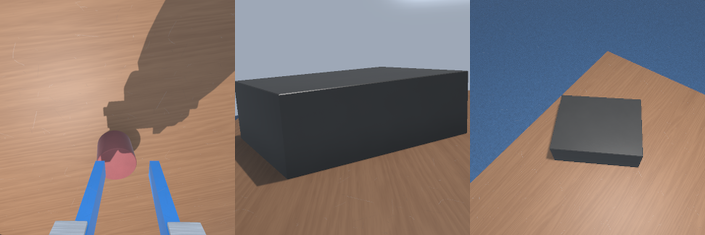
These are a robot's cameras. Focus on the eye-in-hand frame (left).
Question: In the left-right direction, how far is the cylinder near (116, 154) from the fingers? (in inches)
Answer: Left 0.5 inches

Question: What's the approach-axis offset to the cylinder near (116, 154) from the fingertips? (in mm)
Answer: About 19 millimeters

